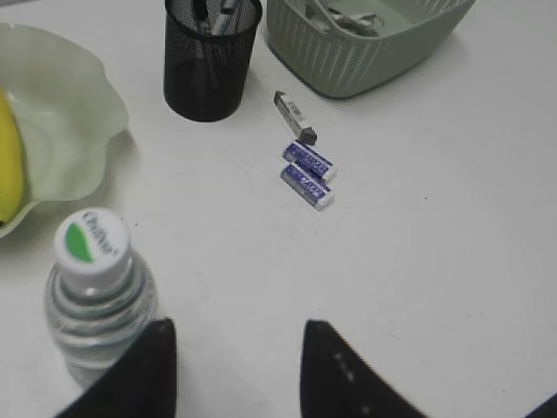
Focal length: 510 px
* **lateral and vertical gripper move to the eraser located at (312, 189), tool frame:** Right 6.8 cm and down 5.8 cm
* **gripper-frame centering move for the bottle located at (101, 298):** Left 6.1 cm and down 4.2 cm
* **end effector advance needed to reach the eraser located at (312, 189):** 32.2 cm
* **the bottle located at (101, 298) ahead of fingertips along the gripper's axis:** 10.6 cm
